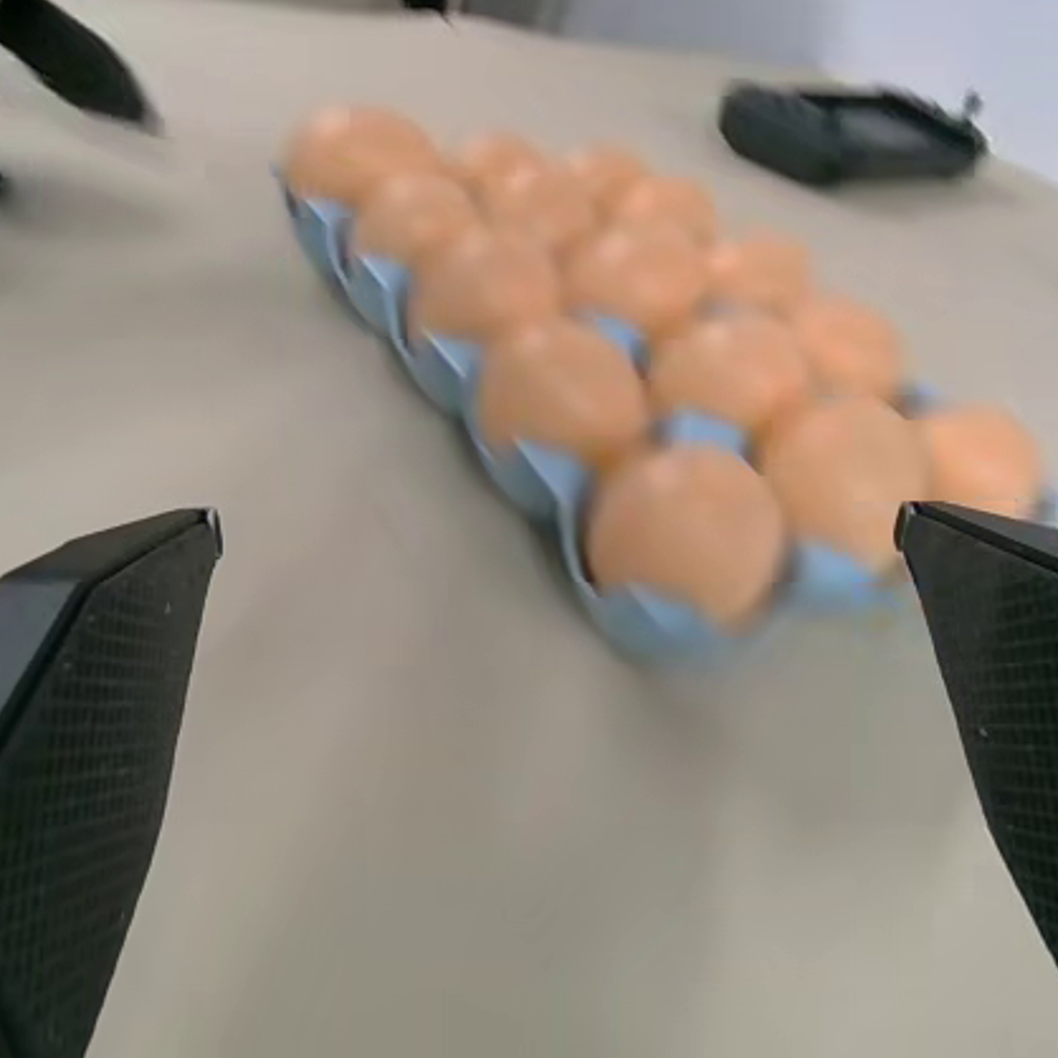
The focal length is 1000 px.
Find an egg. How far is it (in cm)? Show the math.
Location: (684, 525)
Edge pixels: (596, 498), (782, 557)
Apparent span = √((782 − 596)² + (557 − 498)²) = 195 px
True span ≈ 4.1 cm
Depth = focal length × true span / apparent span = 1000 × 4.1 / 195 = 21.0 cm
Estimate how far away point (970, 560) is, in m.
0.091
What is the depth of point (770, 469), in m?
0.233
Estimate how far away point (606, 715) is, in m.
0.221
